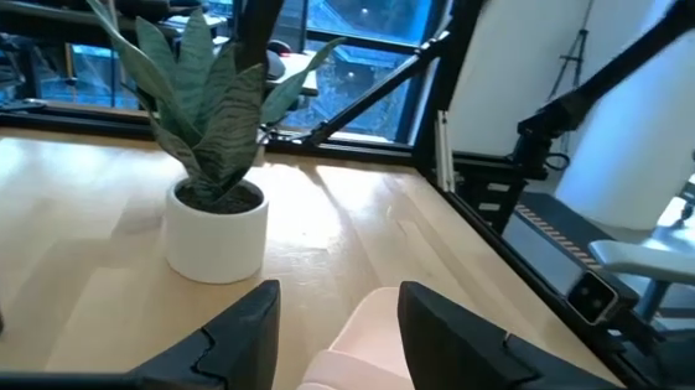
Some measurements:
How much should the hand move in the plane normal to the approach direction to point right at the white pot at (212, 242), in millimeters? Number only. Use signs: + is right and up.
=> -92, -81
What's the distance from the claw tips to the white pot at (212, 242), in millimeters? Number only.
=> 268
